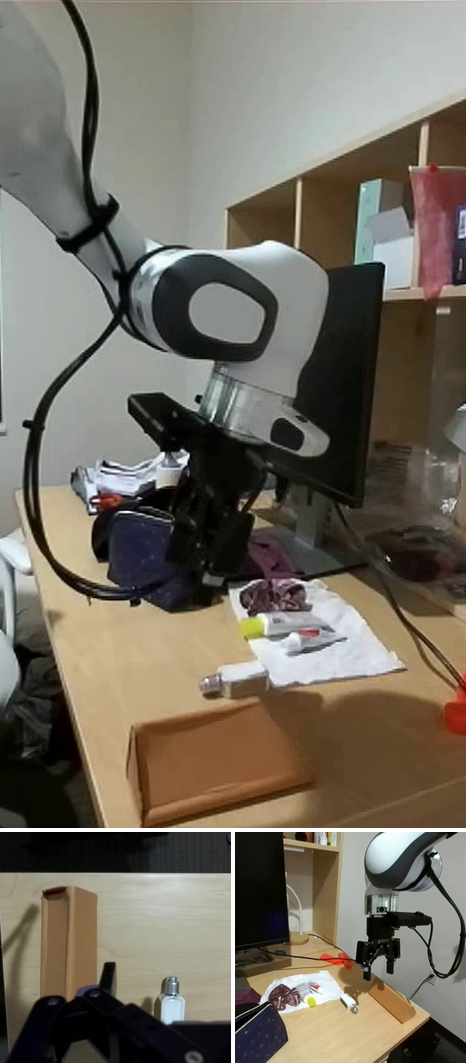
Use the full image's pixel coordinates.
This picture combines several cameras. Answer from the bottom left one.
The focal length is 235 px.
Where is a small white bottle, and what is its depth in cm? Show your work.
Pixel: (172, 1008)
Edges: (159, 1001), (184, 999)
Size in the image = √((184 - 159)² + (1001 - 999)²) = 25 px
Actual size ≈ 3.0 cm
Distance from the camera = focal length · actual size / size in the image = 235 · 3.0 / 25 = 28.2 cm
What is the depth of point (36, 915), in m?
0.289
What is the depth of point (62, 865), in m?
0.986
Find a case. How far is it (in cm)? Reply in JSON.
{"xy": [82, 937], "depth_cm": 25.4}
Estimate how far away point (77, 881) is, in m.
0.292
